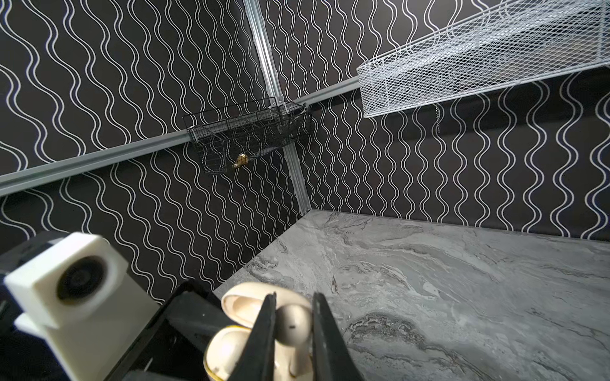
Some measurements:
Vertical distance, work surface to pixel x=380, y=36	469 mm
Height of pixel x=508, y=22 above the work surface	392 mm
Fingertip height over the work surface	279 mm
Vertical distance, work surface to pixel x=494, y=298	0 mm
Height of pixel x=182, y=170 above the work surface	306 mm
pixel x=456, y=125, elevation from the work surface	230 mm
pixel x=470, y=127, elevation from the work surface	220 mm
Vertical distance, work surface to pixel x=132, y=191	300 mm
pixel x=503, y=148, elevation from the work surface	166 mm
